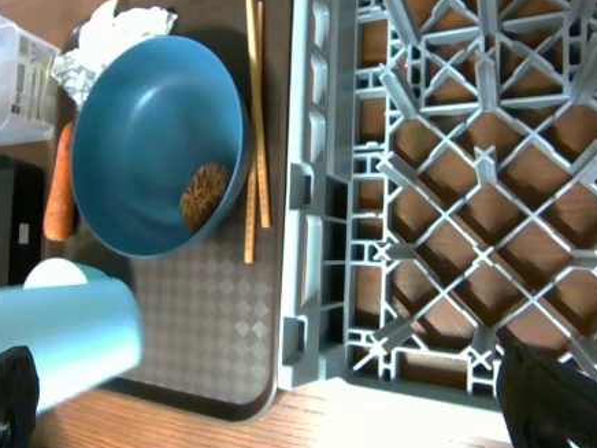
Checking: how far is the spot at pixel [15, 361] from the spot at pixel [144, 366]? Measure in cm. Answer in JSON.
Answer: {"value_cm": 38.5}
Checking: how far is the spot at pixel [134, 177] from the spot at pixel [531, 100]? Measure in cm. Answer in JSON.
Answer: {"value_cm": 35.9}
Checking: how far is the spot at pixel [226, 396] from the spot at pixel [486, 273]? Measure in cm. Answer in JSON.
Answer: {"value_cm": 24.3}
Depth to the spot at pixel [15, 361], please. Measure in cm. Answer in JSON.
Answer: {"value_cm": 8.2}
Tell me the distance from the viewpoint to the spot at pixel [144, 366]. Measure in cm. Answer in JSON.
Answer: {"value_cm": 43.6}
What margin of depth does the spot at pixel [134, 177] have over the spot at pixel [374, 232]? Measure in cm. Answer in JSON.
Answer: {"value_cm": 10.7}
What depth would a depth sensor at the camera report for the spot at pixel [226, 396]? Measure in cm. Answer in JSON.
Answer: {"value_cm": 39.6}
